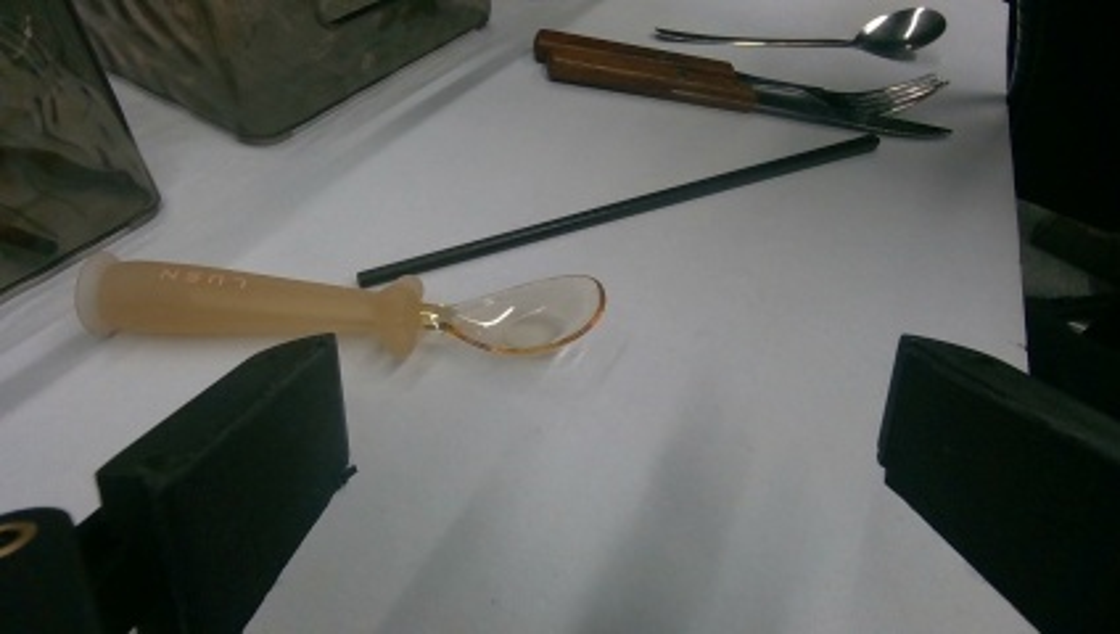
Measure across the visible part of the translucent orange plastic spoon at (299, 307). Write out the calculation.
Physical size ≈ 13.0 cm
Edge pixels: (77, 298), (594, 321)
Apparent size = √((594 − 77)² + (321 − 298)²) = 518 px
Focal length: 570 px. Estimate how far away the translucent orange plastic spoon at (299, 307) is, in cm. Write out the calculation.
Depth = focal length × physical size / apparent size = 570 × 13.0 / 518 = 14.3 cm
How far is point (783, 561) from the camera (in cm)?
13.0
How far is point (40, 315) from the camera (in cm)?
14.6
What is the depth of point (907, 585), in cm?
13.1
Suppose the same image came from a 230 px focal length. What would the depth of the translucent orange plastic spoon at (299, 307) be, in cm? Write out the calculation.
Depth = focal length × physical size / apparent size = 230 × 13.0 / 518 = 5.8 cm
